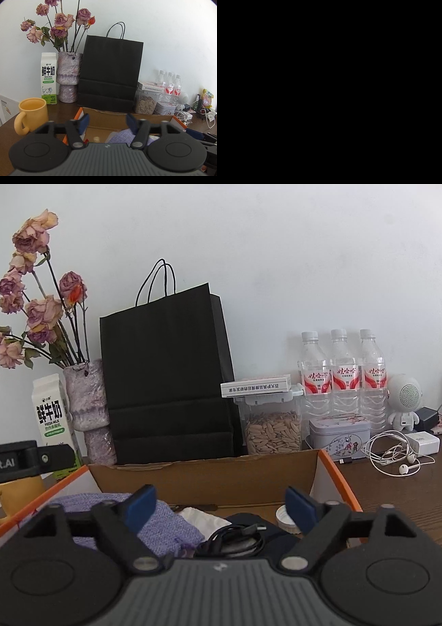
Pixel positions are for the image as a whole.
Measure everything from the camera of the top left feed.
Question: Please tell me the depth of the orange-rimmed cardboard box near [121, 115] as seen from the camera. (in metres)
Answer: 0.299 m

Question: How much distance lies between the dark wooden bench near [63, 108] and pixel [123, 45], point to point? (in metres)
Answer: 0.372 m

Question: how far the lilac knitted cloth near [121, 136] from the orange-rimmed cardboard box near [121, 115]
(in metres)
Answer: 0.144 m

Question: Identify whichever of the black paper carrier bag near [109, 73] and the lilac knitted cloth near [121, 136] lies farther from the camera.
Answer: the black paper carrier bag

Question: For the log: distance between pixel [80, 62] and the black paper carrier bag near [109, 73]? (in metres)
Answer: 0.145 m

Question: What's the range from the camera to pixel [182, 39]? (in metres)
Answer: 0.462 m

Question: Distance from camera: which is greater, the white milk carton near [48, 78] or the yellow ceramic mug near [33, 115]?
Answer: the white milk carton

Question: distance from camera to the dark wooden bench near [63, 108]? (in metres)
Answer: 0.407 m

